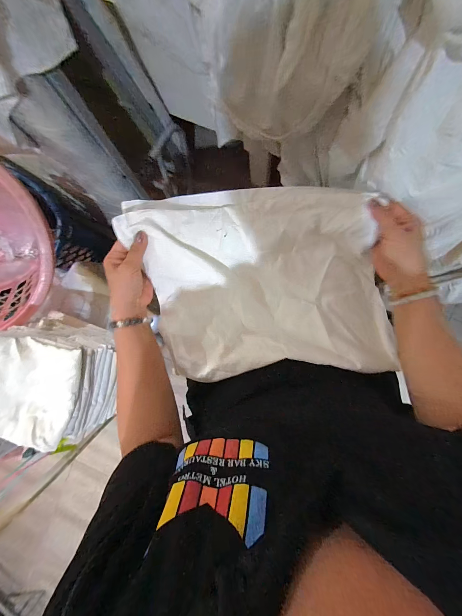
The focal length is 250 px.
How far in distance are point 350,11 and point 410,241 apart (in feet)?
0.882

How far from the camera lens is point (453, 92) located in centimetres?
29.1

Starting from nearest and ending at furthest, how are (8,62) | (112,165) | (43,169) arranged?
(8,62)
(112,165)
(43,169)

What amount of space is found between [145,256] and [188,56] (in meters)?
0.342

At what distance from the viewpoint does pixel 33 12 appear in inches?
13.55

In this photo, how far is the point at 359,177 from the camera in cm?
48.6

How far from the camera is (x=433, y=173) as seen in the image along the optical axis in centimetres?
36.3

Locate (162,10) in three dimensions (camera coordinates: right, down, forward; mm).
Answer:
(-98, -429, 362)

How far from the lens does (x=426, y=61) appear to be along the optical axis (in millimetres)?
284

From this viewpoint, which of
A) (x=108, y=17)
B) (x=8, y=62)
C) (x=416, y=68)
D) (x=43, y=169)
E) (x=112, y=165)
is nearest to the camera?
(x=416, y=68)

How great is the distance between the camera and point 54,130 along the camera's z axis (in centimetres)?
49.5

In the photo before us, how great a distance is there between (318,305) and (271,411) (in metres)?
0.194

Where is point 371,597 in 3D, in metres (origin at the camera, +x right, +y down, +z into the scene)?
(0.074, 0.152, 0.132)

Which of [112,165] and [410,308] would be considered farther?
[112,165]

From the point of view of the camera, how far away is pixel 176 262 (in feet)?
1.356

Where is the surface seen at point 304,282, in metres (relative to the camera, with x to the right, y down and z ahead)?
(0.132, -0.046, 0.453)

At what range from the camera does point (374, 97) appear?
36.6 centimetres

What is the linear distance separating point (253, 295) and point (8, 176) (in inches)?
20.76

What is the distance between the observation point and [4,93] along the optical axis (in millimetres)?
375

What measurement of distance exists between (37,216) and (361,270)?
66.8 cm

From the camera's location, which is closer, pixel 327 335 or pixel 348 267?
pixel 327 335

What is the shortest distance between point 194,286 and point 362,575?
377 mm

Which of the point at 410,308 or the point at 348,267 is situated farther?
the point at 348,267
